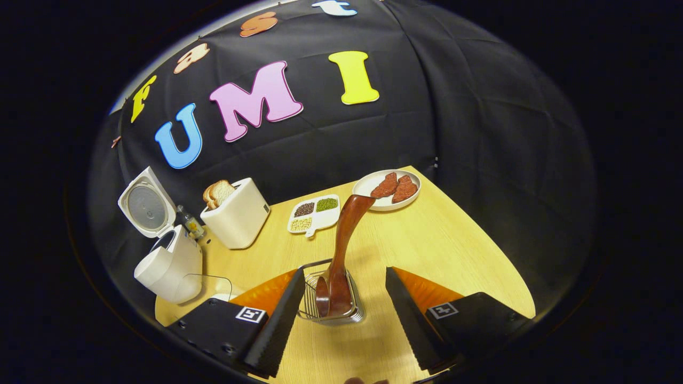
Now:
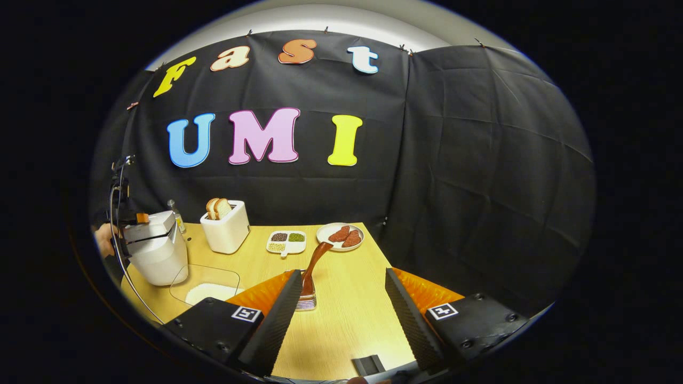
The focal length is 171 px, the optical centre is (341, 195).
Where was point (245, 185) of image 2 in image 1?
[252, 160]
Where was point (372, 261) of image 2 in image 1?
[441, 215]
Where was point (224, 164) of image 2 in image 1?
[222, 145]
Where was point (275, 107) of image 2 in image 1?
[255, 68]
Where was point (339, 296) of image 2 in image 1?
hidden
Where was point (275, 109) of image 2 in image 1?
[256, 70]
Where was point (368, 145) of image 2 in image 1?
[386, 76]
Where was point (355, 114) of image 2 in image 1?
[354, 49]
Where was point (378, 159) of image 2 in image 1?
[404, 89]
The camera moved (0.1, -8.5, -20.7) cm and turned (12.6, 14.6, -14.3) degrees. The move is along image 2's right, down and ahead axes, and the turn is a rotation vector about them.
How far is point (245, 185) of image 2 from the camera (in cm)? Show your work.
Same point in image 1: (252, 160)
Lens distortion: too large to triangulate
Depth ≈ 76.4 cm
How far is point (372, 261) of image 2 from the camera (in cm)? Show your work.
Same point in image 1: (441, 215)
Lens distortion: too large to triangulate
Depth ≈ 54.6 cm
